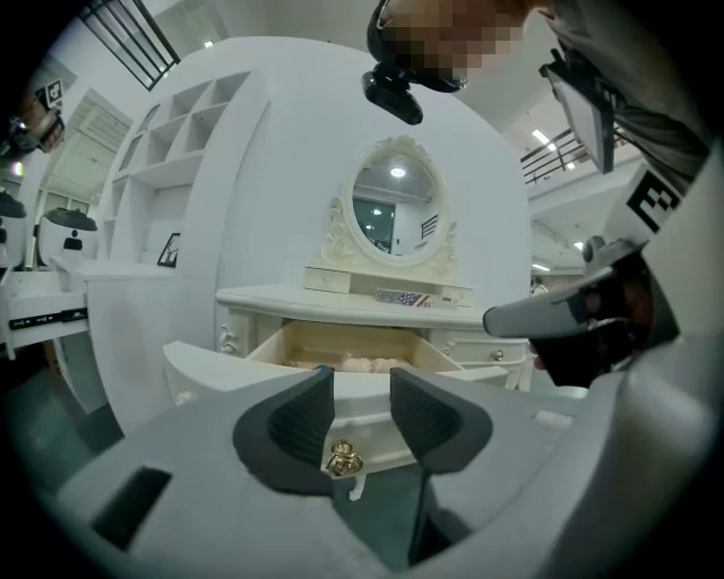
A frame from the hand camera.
the point at (344,356) camera depth: 34.4 cm.
the point at (491,329) depth (from camera): 10.9 cm.
the point at (269,292) to the point at (491,329) dist: 42.9 cm.
the point at (501,202)/the point at (510,368) closer to camera: The point at (510,368).
